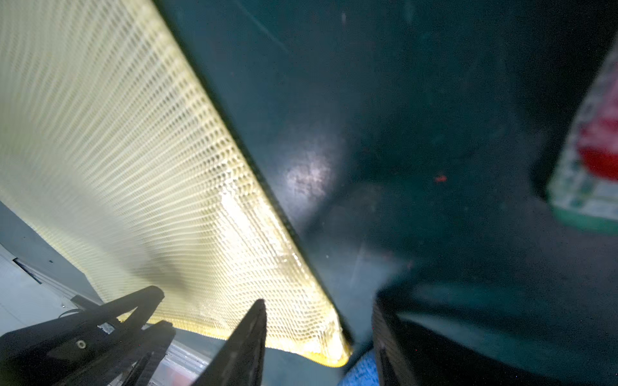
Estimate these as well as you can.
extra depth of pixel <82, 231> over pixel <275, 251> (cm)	9.1
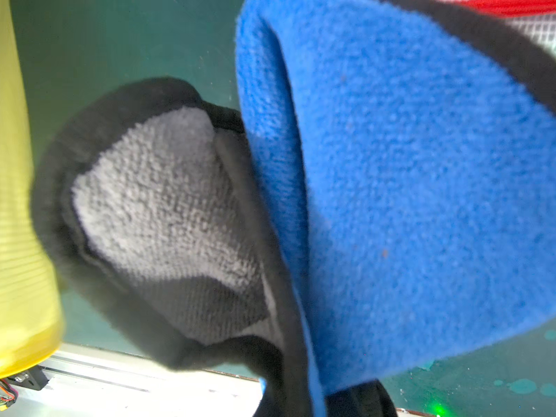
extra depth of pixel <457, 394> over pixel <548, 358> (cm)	3.5
